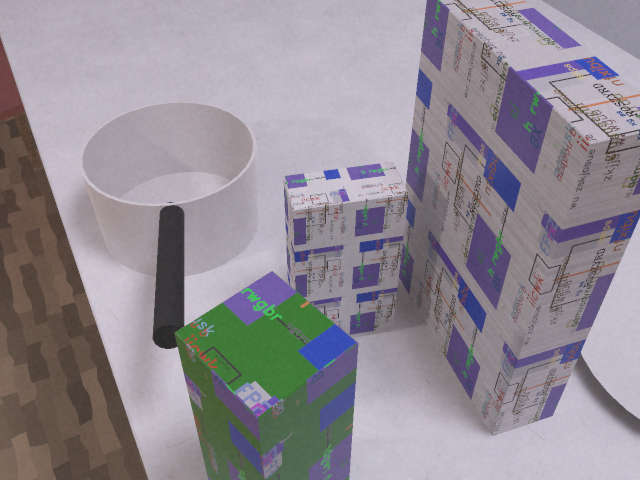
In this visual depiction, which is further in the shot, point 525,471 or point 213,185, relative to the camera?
point 213,185

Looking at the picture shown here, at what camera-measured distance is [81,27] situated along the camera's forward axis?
1050 millimetres

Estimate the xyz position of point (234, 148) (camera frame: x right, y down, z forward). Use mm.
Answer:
(-92, -99, 739)

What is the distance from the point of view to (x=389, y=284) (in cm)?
57.9

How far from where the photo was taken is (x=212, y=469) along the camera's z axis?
45.8 centimetres

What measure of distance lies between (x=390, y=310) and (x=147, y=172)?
1.097 feet

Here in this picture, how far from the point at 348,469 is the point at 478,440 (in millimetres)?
139

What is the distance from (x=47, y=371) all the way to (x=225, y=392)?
1.365m

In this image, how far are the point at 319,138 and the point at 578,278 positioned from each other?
0.466 meters

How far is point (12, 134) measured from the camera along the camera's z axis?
2.238 meters

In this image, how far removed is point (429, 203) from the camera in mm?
561

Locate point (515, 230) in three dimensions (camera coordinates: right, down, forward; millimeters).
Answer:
(126, -6, 440)

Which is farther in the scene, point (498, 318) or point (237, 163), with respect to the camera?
point (237, 163)

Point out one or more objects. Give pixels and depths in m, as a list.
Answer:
- box (347, 243): 0.534 m

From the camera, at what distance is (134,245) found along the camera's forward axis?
648 mm

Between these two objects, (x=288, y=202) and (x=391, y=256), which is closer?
(x=288, y=202)

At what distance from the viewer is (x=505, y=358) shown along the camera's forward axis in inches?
19.46

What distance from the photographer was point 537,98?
0.385m
